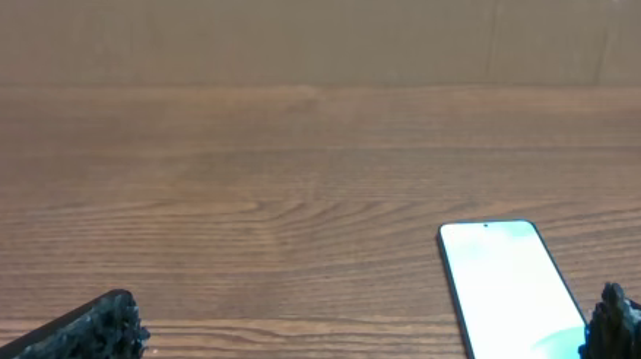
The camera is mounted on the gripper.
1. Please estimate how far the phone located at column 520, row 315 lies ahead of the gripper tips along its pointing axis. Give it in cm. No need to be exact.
14 cm
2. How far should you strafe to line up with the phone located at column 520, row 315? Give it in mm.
91 mm right
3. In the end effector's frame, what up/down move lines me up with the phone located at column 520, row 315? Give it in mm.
146 mm down
